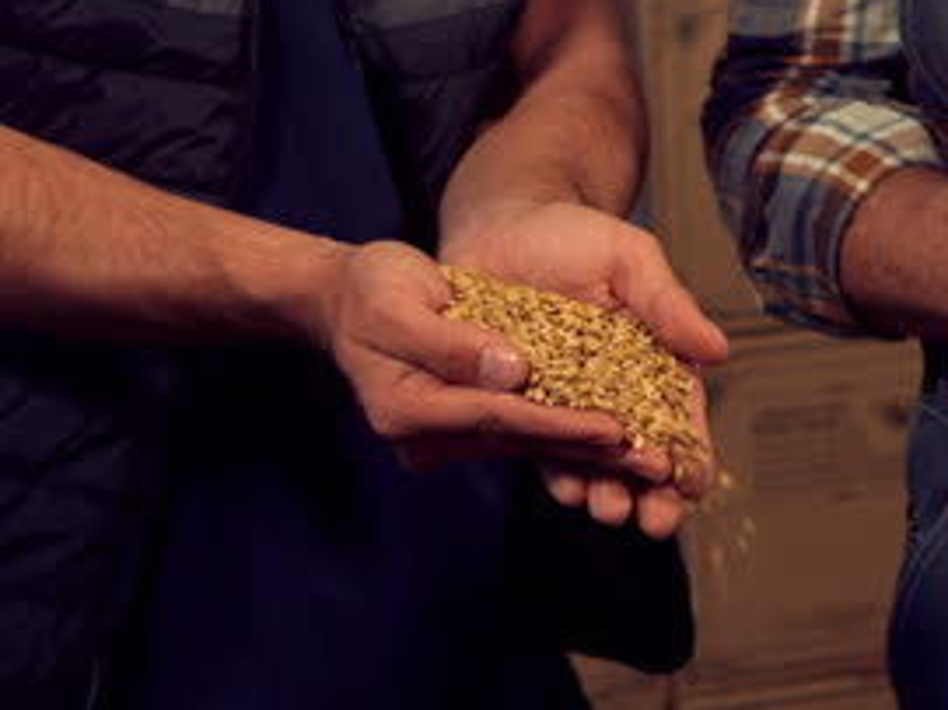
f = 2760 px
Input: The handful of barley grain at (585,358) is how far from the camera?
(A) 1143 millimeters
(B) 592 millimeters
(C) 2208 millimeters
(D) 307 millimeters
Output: (A)
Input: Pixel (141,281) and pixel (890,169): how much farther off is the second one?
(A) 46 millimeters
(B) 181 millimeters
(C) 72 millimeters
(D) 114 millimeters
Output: (B)
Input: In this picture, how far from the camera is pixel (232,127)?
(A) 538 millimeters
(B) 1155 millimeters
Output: (B)
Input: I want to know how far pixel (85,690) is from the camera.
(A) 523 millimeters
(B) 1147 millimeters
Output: (B)
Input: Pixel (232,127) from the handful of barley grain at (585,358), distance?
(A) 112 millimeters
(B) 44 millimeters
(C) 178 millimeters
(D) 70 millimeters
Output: (C)
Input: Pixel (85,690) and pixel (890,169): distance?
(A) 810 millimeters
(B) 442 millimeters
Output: (B)
